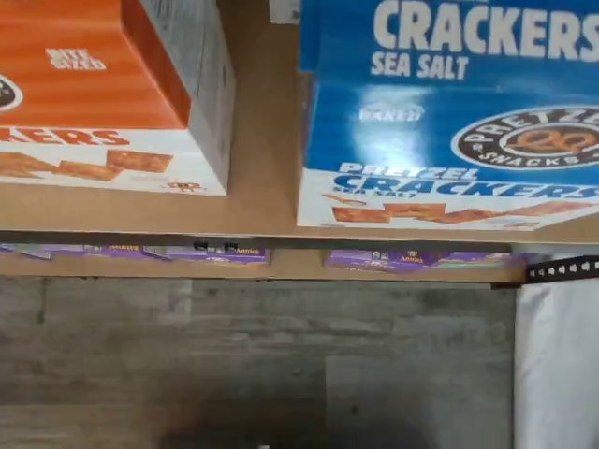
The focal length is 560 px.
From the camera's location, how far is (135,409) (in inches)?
39.75

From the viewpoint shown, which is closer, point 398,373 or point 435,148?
point 435,148

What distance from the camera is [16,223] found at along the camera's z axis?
32.9 cm

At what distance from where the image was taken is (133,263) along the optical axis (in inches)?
38.25

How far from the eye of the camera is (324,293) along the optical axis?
1.044 meters

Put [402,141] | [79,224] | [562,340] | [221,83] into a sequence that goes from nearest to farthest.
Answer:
[402,141]
[221,83]
[79,224]
[562,340]

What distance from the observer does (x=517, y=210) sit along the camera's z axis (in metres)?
0.260

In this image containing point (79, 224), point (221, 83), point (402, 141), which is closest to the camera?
point (402, 141)

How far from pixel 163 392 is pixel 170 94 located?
3.035 ft

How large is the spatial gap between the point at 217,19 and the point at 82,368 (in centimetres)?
90.9

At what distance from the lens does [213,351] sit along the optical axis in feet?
3.366

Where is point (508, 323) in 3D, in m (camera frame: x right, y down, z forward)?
(0.370, 0.163, 1.043)

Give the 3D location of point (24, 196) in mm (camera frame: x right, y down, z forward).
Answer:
(-164, -22, 330)

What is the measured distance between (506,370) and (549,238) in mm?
772

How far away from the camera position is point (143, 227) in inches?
13.00

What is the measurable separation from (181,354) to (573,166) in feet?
3.038

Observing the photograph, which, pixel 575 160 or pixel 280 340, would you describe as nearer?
pixel 575 160

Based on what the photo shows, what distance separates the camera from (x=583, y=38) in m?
0.129

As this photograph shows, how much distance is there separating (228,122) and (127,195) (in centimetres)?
7.6

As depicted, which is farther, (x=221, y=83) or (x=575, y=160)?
(x=221, y=83)

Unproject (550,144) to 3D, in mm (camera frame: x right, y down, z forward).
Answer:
(71, -26, 165)

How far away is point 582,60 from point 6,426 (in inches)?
44.06

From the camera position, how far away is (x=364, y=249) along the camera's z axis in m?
0.376
